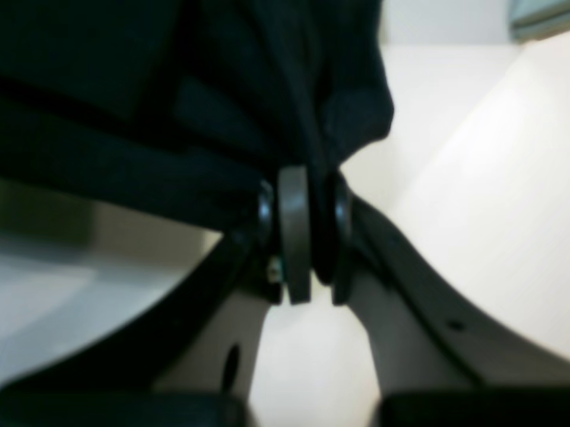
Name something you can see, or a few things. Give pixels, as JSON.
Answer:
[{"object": "T-shirt", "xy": [174, 108]}]

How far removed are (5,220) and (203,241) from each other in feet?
0.315

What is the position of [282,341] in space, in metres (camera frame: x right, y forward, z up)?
(-0.001, 0.232, -0.091)

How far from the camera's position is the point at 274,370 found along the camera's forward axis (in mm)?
235

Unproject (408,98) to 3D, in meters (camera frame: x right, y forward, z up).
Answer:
(0.084, 0.213, 0.078)

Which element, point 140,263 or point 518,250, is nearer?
point 140,263

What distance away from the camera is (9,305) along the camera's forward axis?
185 millimetres

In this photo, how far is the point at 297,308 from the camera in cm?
23.0

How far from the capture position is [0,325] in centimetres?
18.5

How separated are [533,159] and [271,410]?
0.952ft

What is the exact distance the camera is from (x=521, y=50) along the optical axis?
22.7 cm

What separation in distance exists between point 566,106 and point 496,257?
14.0 cm

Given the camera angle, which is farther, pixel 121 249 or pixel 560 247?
pixel 560 247

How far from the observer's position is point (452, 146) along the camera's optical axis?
0.231 metres

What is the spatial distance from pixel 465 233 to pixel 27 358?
0.302 m

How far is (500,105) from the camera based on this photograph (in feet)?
0.765

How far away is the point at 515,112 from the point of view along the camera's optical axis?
238mm
